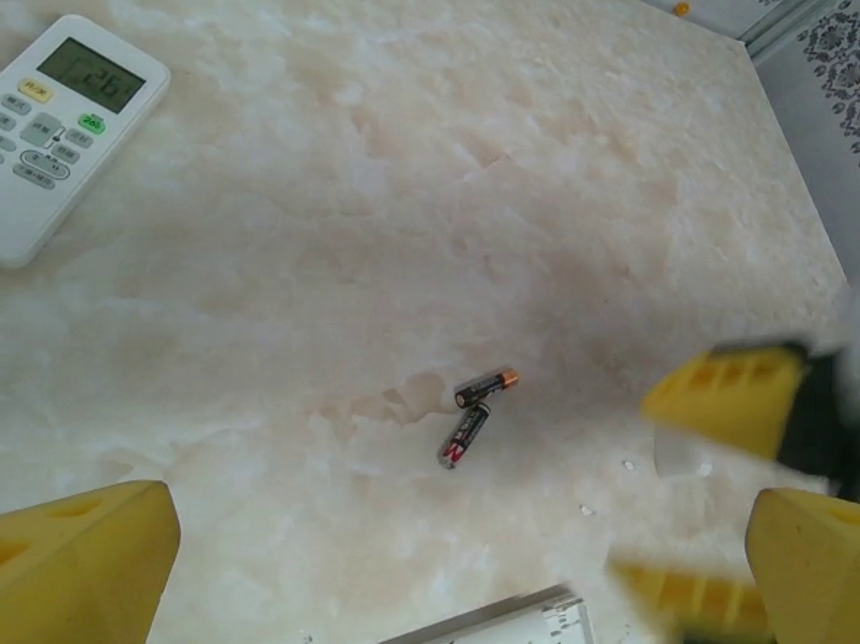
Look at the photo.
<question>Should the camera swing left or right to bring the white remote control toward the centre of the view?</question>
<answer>left</answer>
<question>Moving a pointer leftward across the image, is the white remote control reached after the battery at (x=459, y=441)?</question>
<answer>yes</answer>
